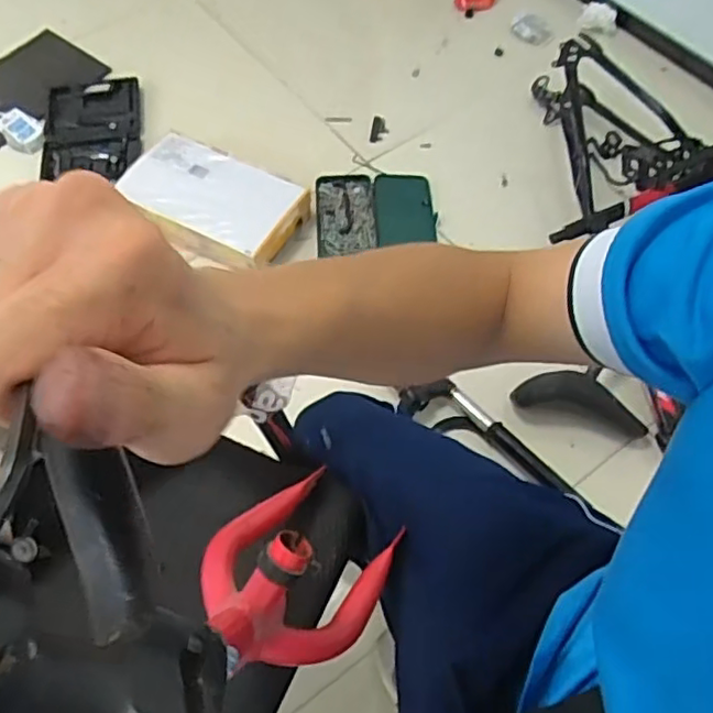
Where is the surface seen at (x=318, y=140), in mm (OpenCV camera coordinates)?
(-87, -498, 1586)

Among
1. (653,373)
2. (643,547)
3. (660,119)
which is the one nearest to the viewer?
(653,373)

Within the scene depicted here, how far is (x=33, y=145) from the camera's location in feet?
5.09

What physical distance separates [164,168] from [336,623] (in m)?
1.13

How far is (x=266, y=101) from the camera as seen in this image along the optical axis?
5.424ft

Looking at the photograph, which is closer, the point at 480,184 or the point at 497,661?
the point at 497,661

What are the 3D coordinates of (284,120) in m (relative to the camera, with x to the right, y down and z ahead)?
(-0.169, -0.552, 1.612)

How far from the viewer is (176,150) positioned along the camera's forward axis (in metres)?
1.43

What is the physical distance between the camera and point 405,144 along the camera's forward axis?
1554 mm

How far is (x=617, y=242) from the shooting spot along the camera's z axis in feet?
1.11

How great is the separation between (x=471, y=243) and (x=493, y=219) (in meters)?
0.07

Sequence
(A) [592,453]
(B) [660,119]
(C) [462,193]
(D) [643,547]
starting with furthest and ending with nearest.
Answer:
1. (C) [462,193]
2. (B) [660,119]
3. (A) [592,453]
4. (D) [643,547]

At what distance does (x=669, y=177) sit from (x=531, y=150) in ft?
1.15

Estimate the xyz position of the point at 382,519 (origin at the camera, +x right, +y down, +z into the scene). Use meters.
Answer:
(0.025, 0.157, 0.662)

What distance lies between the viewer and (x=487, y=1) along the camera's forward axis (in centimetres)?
174.8

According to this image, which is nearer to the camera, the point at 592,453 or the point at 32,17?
the point at 592,453

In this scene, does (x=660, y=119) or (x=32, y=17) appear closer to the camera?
(x=660, y=119)

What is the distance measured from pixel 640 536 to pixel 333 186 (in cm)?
120.9

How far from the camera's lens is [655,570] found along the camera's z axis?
36.2cm

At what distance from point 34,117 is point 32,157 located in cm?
9.7

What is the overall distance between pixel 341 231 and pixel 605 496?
2.335 feet

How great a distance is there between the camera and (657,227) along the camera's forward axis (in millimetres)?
334

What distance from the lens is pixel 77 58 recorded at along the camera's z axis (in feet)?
5.64
